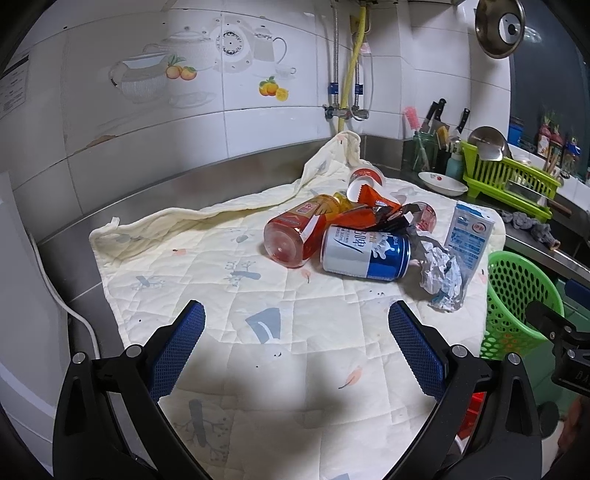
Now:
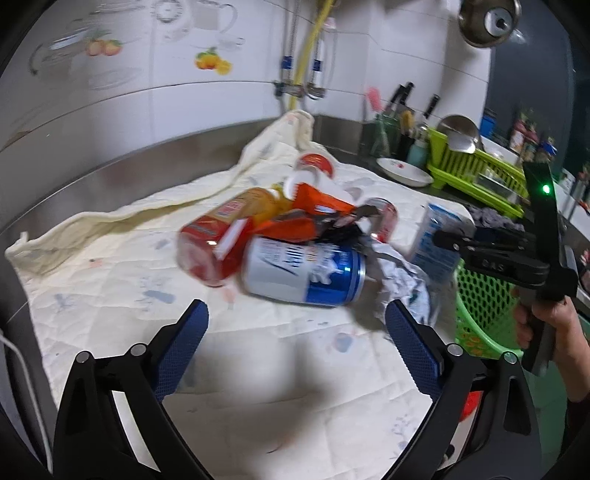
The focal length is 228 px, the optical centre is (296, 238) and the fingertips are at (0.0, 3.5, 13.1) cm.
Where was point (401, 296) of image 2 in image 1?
[438, 267]
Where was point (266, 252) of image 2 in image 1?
[339, 236]
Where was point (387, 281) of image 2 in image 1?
[428, 255]
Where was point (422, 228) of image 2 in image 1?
[452, 224]
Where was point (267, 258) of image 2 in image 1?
[340, 240]
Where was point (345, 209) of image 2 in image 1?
[395, 206]
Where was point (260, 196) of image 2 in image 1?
[327, 200]
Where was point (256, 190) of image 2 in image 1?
[323, 196]
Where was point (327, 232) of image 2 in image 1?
[382, 225]
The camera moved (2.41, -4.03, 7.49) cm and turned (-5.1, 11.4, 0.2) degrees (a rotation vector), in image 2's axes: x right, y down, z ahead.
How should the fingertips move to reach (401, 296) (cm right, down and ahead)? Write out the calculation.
Match in image 1: (438, 267)
Lens distortion: noticeable, but triangulation still works here
With the camera's turn undone = (438, 267) rotated by (5.1, -11.4, -0.2) degrees = (381, 244)
Shift in y = 244 - 296 = -52 px
Pixels from centre = 244 - 238 = 6 px
Depth = (focal length * move down - pixels from centre * move ahead) / shift = (228 * (-4.03) - 6 * 7.49) / (-52) = (-918.84 - 44.94) / (-52) = -963.78 / (-52) = 18.5 cm
Right of the camera ~ 9.4 cm
Down from the camera ~ 5.2 cm
From the fingertips = (right, down, depth) - fingertips = (9.4, 5.2, 18.5) - (0.0, 3.5, 13.1) = (9.4, 1.7, 5.4) cm
Between the fingers? no
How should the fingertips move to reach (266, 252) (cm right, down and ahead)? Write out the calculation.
Match in image 1: (339, 236)
Lens distortion: small
With the camera's turn undone = (339, 236) rotated by (5.1, -11.4, -0.2) degrees = (293, 216)
Shift in y = 216 - 252 = -36 px
Pixels from centre = 216 - 238 = -22 px
Depth = (focal length * move down - pixels from centre * move ahead) / shift = (228 * (-4.03) - (-22) * 7.49) / (-36) = (-918.84 - (-164.78)) / (-36) = -754.06 / (-36) = 20.9 cm
Right of the camera = (x - centre x) * depth / focal length = (266 - 296) * 20.9 / 228 = -2.8 cm
Down from the camera = (y - centre y) * depth / focal length = (252 - 238) * 20.9 / 228 = 1.3 cm
From the fingertips = (right, down, depth) - fingertips = (-2.8, 1.3, 20.9) - (0.0, 3.5, 13.1) = (-2.8, -2.2, 7.8) cm
Between the fingers? no
